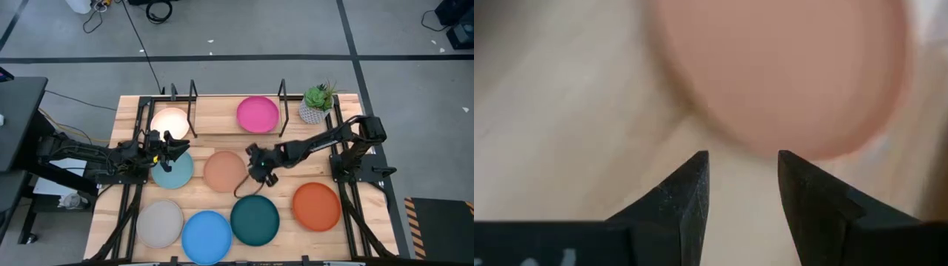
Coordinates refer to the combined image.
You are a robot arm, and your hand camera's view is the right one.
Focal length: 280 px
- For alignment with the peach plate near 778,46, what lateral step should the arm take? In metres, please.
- 0.024 m right.
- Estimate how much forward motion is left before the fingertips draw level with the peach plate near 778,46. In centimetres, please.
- 7.4 cm.
